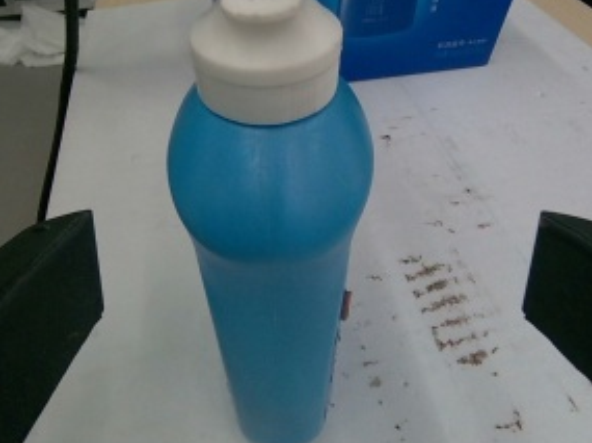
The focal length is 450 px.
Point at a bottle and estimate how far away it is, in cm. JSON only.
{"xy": [277, 223], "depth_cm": 9.7}
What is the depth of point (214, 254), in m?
0.105
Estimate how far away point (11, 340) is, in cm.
6.3
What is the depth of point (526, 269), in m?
0.272
